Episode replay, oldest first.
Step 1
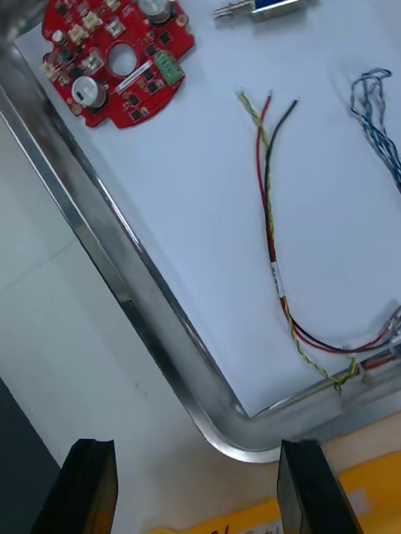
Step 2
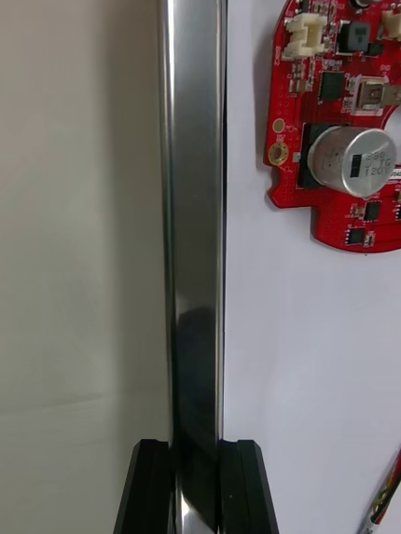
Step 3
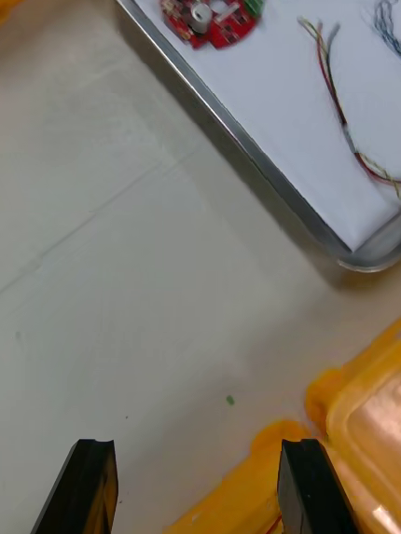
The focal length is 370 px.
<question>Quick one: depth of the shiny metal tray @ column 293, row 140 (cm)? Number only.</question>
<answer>32.3</answer>
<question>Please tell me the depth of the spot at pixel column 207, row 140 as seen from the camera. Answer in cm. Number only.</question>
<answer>31.9</answer>
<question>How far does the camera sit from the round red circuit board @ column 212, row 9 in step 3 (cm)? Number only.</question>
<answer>32.6</answer>
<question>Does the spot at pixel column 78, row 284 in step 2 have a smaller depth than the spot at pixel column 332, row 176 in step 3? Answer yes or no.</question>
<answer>Yes.</answer>
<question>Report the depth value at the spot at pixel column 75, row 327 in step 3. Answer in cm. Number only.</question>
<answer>29.9</answer>
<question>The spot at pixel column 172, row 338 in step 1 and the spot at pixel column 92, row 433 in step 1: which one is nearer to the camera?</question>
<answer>spot at pixel column 172, row 338 in step 1</answer>
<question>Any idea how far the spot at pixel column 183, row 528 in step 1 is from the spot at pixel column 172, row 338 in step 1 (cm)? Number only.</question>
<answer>16.6</answer>
